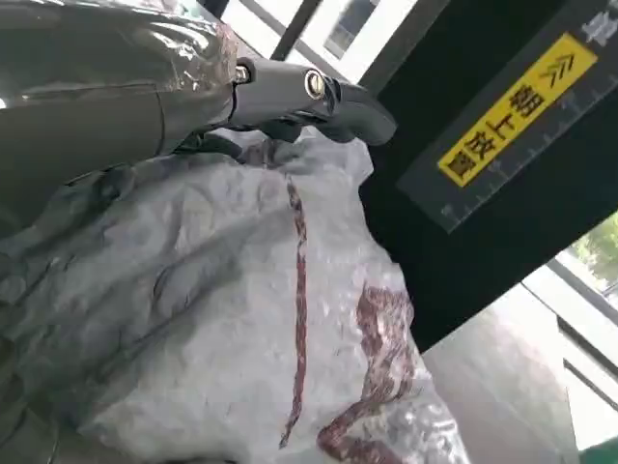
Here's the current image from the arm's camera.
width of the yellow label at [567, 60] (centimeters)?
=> about 2.1 cm
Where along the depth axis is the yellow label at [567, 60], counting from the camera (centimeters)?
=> about 21.0 cm
